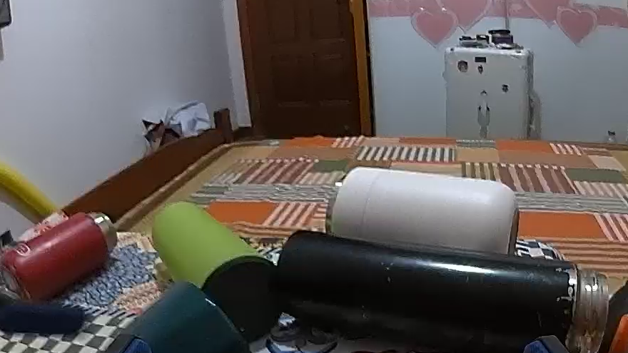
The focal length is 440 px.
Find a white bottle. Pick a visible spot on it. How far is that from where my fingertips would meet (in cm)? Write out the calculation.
Where the fingertips would meet: pixel (338, 340), depth ≈ 12.9 cm
White bottle: pixel (377, 205), depth ≈ 31.8 cm
Forward = object depth - fingertip depth = 31.8 - 12.9 = 18.9 cm
Right of the fingertips ≈ 2.9 cm
Down from the fingertips ≈ -4.7 cm
Total distance = √(forward² + right² + down²) = √(18.9² + 2.9² + (-4.7)²) = 19.7 cm
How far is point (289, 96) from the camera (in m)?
2.89
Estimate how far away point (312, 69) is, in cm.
277.0
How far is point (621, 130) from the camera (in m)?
1.91
